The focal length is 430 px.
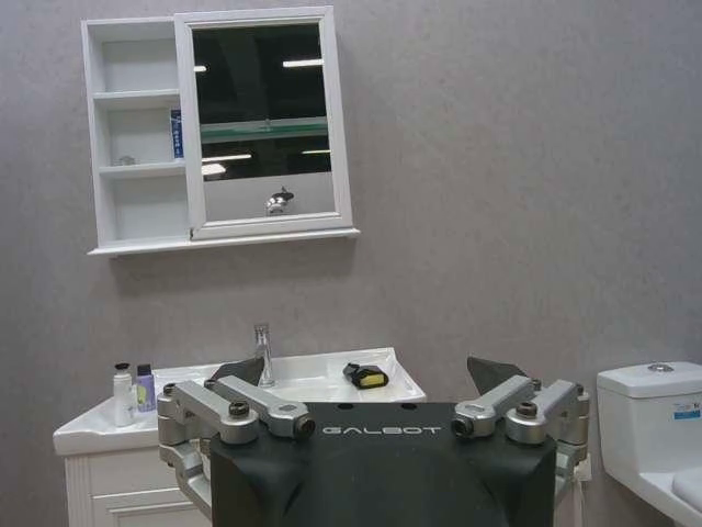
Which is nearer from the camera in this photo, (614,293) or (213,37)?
(213,37)

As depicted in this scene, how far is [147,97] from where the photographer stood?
1.277m

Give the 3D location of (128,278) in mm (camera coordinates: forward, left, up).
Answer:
(1349, 684, -36)

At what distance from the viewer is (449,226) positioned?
55.42 inches

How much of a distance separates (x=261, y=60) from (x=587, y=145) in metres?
1.100

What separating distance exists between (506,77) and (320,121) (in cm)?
64.9

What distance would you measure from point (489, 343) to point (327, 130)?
86.1 centimetres

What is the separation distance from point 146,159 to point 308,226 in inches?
22.36

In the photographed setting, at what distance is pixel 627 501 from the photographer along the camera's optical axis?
1.415 metres

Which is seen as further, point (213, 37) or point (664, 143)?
point (664, 143)

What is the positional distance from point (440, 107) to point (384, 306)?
68.2cm

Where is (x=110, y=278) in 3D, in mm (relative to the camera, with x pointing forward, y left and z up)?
(1347, 742, -36)

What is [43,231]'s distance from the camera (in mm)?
1339

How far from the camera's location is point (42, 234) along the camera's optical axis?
133.9 cm

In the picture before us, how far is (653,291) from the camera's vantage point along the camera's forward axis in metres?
1.440

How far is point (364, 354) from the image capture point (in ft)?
4.479

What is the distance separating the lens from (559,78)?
1427 mm

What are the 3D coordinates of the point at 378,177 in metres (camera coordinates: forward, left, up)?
(1.395, -0.109, 0.291)

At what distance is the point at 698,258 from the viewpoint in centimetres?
144.7

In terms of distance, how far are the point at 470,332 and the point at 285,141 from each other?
2.780 ft
